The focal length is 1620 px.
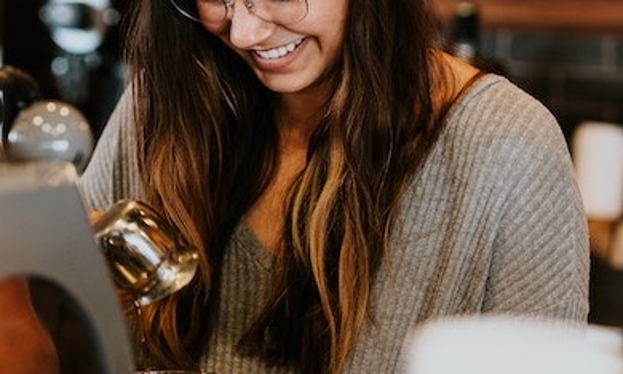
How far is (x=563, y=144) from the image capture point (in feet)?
5.55

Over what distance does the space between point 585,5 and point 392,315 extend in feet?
6.01

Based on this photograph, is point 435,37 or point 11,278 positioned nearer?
point 11,278

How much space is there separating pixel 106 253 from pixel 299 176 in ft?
2.26

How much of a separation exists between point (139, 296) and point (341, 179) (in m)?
0.60

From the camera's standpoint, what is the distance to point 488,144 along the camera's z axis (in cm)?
169

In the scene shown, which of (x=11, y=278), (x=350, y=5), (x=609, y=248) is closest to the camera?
(x=11, y=278)

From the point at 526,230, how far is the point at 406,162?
0.47 ft

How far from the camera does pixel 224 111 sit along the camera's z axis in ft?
5.87

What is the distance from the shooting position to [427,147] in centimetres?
172

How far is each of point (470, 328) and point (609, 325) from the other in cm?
232

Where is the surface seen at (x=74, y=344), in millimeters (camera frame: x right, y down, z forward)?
(-144, 96, 983)

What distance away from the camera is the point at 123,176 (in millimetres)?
1854

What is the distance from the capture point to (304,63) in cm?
163

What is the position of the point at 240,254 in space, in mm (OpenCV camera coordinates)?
(-78, 75, 1785)

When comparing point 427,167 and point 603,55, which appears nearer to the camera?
point 427,167

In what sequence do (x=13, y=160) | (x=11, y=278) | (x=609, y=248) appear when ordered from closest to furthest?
1. (x=11, y=278)
2. (x=13, y=160)
3. (x=609, y=248)

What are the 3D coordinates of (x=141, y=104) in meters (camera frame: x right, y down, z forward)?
(-0.19, -0.09, 1.80)

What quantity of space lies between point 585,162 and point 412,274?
1642 millimetres

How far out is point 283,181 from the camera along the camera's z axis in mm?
1801

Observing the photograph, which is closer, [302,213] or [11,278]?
[11,278]

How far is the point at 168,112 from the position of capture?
1.77m

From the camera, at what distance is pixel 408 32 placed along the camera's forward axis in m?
1.69
